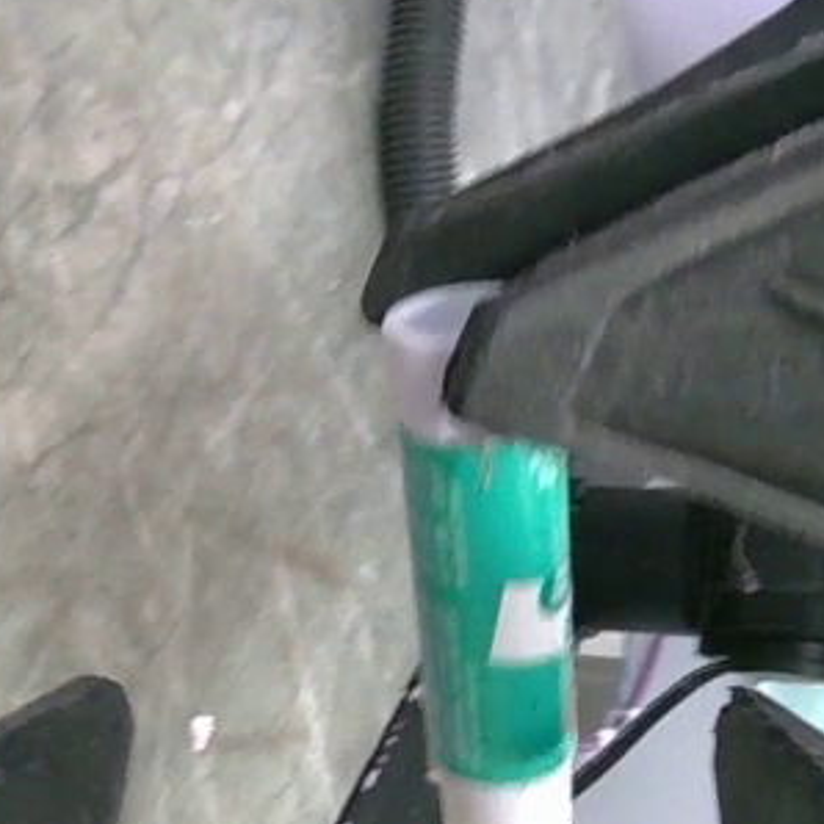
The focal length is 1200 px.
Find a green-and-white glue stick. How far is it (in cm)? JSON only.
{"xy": [482, 479], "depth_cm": 13.0}
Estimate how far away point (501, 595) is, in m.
0.137
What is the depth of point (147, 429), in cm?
30.8
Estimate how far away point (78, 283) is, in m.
0.286
